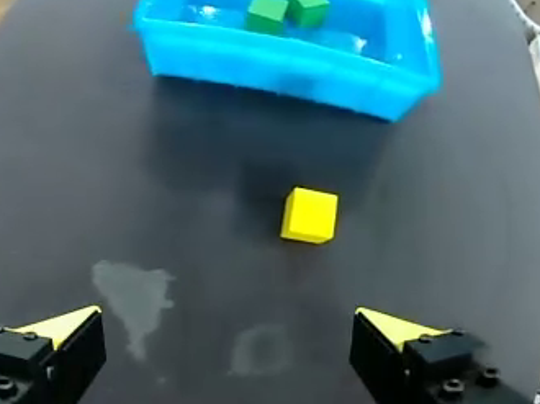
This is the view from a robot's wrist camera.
Give me the width of the yellow cube at (311,210), please. Round it. Approximately 3 centimetres
depth from camera for the small green cube at (306,2)
Round it. Approximately 27 centimetres
